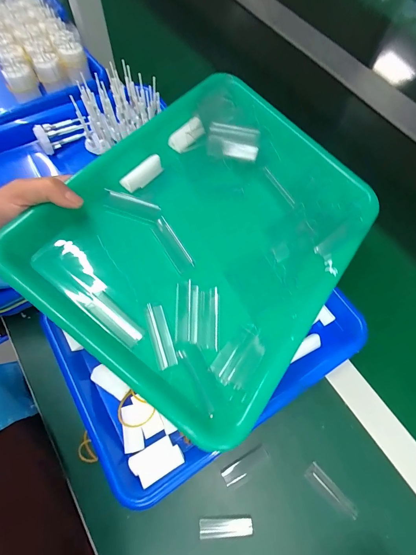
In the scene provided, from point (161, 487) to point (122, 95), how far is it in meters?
0.502

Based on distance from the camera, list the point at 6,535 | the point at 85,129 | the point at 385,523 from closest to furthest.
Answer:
the point at 6,535 < the point at 385,523 < the point at 85,129

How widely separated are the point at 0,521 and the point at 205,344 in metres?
0.206

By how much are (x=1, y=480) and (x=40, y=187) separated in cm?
23.9

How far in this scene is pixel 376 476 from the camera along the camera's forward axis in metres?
0.317

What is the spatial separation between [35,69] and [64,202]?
0.353 metres

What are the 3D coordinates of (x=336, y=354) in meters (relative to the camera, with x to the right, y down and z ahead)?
(0.153, 0.091, 0.345)

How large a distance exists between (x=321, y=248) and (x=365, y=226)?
0.191ft

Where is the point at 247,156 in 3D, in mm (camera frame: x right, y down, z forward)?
(44, -134, 322)

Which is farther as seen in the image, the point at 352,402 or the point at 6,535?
the point at 352,402

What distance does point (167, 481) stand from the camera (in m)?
0.284

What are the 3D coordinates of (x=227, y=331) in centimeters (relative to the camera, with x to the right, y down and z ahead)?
(1.8, 4.9, 26.5)

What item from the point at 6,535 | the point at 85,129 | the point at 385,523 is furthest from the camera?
the point at 85,129

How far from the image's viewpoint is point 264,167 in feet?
1.077

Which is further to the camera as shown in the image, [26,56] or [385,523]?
[26,56]

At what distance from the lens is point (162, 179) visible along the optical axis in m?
0.298

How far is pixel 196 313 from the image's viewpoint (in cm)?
26.0

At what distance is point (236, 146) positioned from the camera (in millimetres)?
316

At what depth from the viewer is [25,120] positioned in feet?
1.339

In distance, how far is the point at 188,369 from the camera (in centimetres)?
24.6

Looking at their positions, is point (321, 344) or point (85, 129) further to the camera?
point (85, 129)

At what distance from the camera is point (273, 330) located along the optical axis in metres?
0.258

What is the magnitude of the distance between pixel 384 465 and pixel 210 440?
240mm
